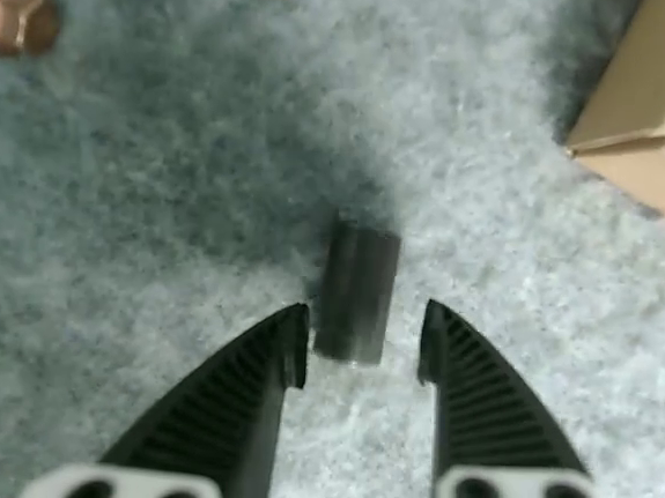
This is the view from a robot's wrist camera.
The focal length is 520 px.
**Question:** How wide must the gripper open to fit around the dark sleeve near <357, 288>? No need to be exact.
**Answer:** about 2 cm

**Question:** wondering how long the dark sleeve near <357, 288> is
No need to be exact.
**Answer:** about 3 cm

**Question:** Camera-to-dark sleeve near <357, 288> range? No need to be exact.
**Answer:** about 13 cm

